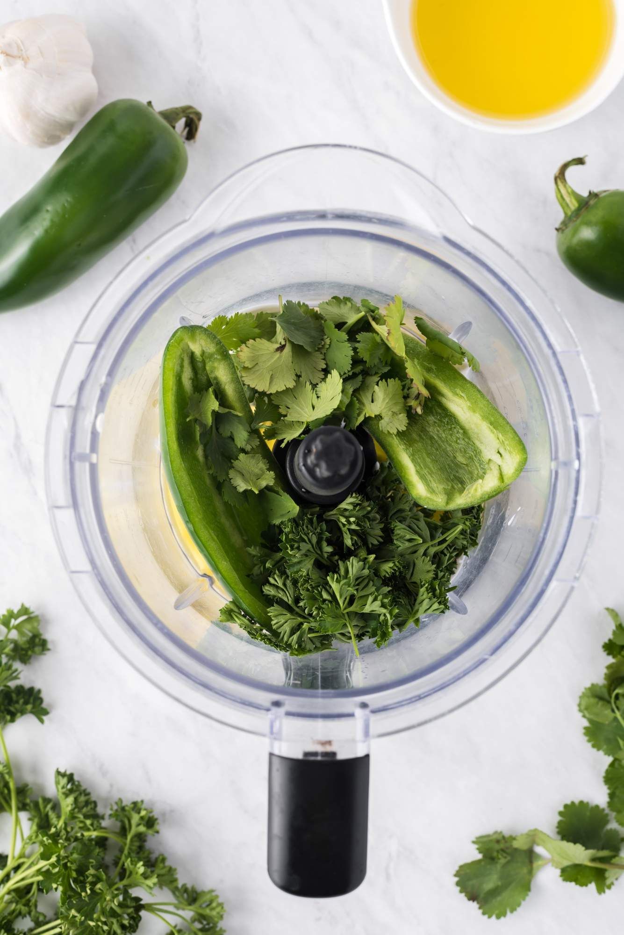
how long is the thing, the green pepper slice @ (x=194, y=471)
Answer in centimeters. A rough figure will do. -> close to 9cm
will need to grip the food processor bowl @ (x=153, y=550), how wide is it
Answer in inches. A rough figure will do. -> Something like 7in.
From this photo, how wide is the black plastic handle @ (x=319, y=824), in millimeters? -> Just about 28mm.
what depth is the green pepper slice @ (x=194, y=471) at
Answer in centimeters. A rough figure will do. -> Looks like 34cm.
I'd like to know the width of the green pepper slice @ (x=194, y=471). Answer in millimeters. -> About 31mm, judging by the image.
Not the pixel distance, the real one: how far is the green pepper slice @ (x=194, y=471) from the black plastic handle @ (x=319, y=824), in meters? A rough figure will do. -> They're about 0.11m apart.
